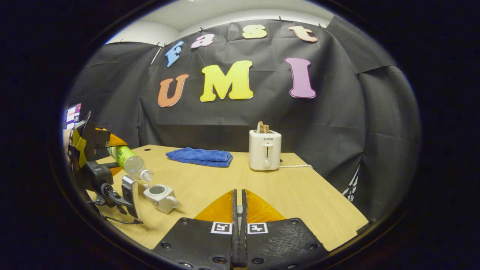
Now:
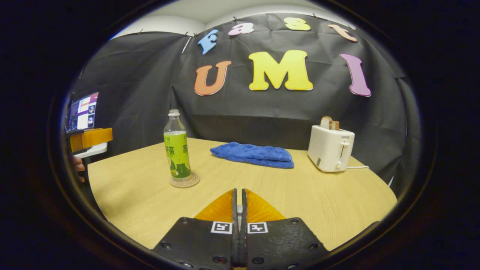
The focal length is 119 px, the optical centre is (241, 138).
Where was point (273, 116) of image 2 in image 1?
[217, 124]
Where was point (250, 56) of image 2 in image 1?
[203, 70]
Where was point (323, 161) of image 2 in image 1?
[252, 161]
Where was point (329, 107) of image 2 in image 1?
[267, 112]
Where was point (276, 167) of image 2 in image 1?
[213, 166]
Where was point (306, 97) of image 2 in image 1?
[246, 105]
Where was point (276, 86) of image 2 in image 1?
[222, 97]
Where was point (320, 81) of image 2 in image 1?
[260, 89]
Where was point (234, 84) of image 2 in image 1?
[189, 96]
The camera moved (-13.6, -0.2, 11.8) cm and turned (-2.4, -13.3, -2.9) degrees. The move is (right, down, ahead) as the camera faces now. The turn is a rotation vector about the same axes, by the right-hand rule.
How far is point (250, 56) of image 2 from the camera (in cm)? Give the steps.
Match in image 1: (203, 70)
Lens distortion: too large to triangulate
Depth ≈ 58.0 cm
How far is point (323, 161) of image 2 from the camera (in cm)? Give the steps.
Match in image 1: (252, 161)
Lens distortion: too large to triangulate
Depth ≈ 33.5 cm
